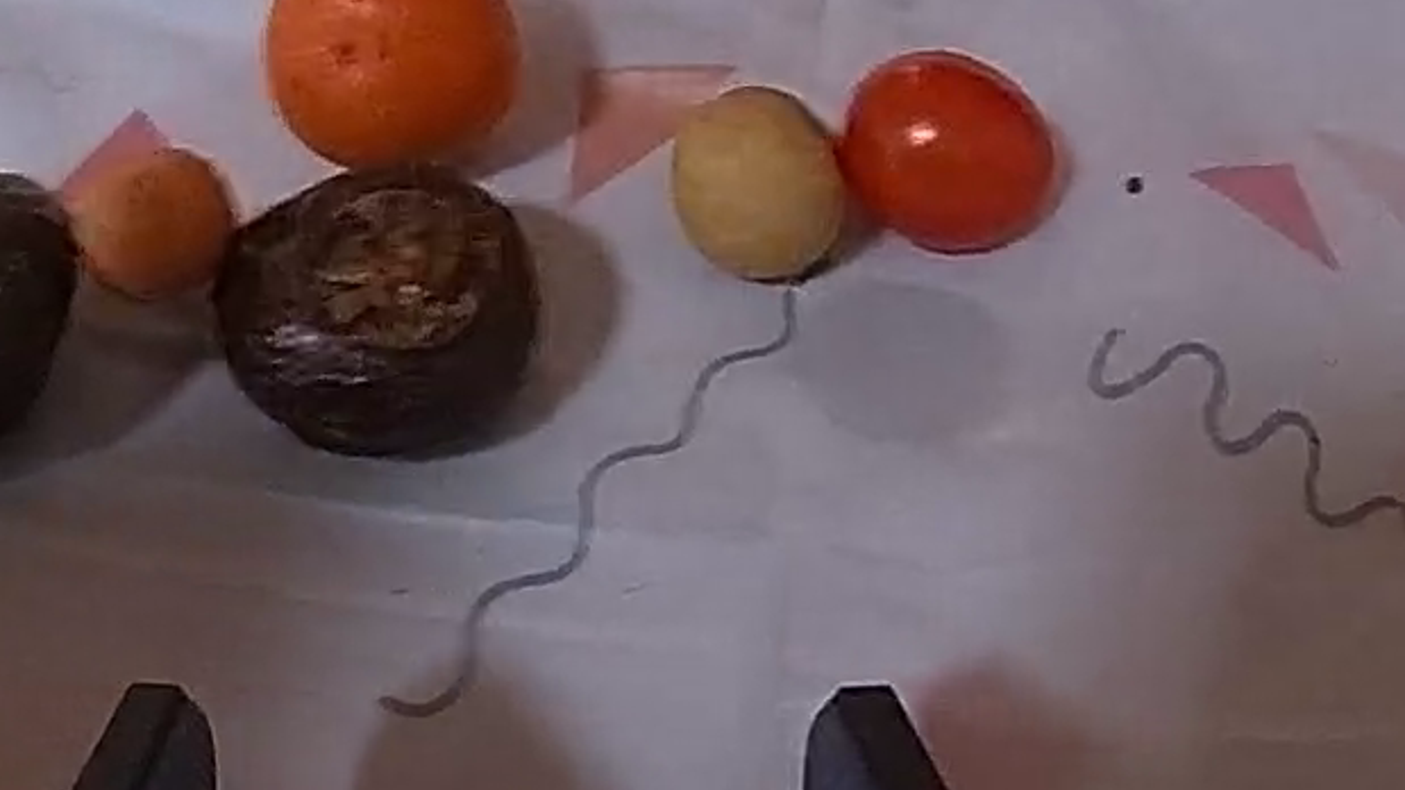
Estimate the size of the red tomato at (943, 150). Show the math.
Actual span ≈ 3.1 cm
Opposite edges: (858, 86), (1036, 220)
Span in pixels = √((1036 - 858)² + (220 - 86)²) = 223 px
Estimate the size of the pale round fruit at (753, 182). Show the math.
Actual span ≈ 2.6 cm
Opposite edges: (713, 101), (800, 276)
Span in pixels = √((800 - 713)² + (276 - 101)²) = 195 px
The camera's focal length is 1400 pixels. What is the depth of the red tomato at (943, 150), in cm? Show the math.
Depth = focal length × actual span / span in pixels = 1400 × 3.1 / 223 = 19.5 cm
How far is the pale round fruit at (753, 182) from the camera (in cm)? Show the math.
Depth = focal length × actual span / span in pixels = 1400 × 2.6 / 195 = 18.7 cm
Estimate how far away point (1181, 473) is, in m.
0.16
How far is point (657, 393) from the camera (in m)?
0.18
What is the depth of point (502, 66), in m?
0.20
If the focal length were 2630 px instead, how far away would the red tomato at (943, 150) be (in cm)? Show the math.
Depth = focal length × actual span / span in pixels = 2630 × 3.1 / 223 = 36.6 cm
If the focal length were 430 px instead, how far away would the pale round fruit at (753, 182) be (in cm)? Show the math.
Depth = focal length × actual span / span in pixels = 430 × 2.6 / 195 = 5.7 cm
